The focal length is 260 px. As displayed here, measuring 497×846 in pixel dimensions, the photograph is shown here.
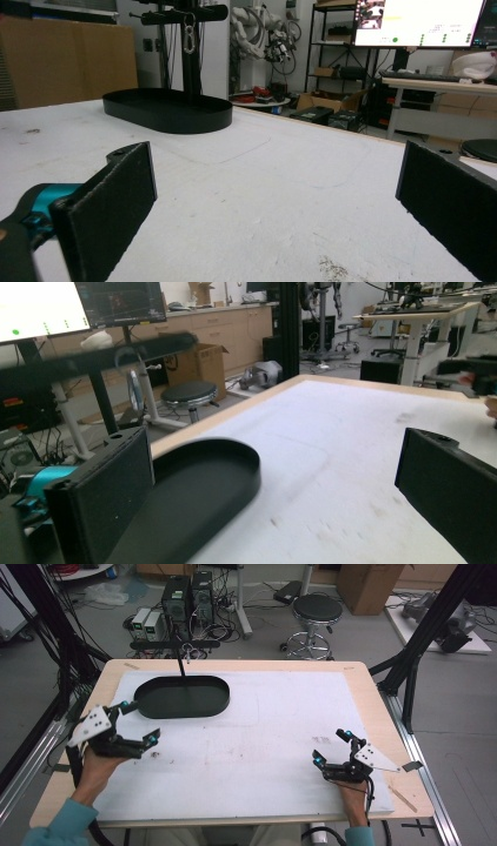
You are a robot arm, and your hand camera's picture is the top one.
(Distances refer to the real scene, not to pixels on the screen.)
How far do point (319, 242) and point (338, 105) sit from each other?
7.881 feet

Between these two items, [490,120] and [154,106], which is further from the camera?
[490,120]

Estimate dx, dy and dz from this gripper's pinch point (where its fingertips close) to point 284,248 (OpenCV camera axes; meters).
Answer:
(0.017, 0.070, 0.068)

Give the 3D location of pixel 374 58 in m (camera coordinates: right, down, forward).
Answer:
(1.401, -0.914, 2.817)

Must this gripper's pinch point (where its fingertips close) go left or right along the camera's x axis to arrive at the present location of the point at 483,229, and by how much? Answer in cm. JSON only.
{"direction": "right", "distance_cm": 4.9}

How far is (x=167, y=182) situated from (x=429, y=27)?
1.66m

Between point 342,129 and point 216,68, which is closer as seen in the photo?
point 342,129

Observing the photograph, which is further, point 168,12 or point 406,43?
point 406,43

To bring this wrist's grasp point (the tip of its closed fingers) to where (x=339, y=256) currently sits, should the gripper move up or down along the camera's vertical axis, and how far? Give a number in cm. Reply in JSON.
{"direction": "down", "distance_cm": 7.3}

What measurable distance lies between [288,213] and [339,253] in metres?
0.05

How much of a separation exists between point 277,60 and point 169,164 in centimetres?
288.3

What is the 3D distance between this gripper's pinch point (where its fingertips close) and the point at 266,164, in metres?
0.20

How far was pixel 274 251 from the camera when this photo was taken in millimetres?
177

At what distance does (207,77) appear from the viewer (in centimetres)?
242.0

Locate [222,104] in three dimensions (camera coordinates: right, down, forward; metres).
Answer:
(-0.052, -0.072, 0.504)

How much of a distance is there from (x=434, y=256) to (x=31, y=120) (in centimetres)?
58.8

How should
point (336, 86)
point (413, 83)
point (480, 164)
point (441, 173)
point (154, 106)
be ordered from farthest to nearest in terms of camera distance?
point (336, 86) > point (413, 83) > point (154, 106) > point (480, 164) > point (441, 173)

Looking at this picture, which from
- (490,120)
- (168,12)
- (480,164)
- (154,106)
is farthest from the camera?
(490,120)

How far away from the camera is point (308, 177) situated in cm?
28.0

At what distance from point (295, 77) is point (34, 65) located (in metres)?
2.78

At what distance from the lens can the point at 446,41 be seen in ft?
4.42

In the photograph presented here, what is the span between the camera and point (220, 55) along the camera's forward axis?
244.8cm

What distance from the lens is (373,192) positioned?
0.25 m

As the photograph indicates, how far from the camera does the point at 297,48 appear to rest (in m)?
3.36

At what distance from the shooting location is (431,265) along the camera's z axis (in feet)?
0.56

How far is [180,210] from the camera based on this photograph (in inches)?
8.63

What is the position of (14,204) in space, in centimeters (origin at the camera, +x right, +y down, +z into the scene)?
(-20.3, 5.5, 22.0)
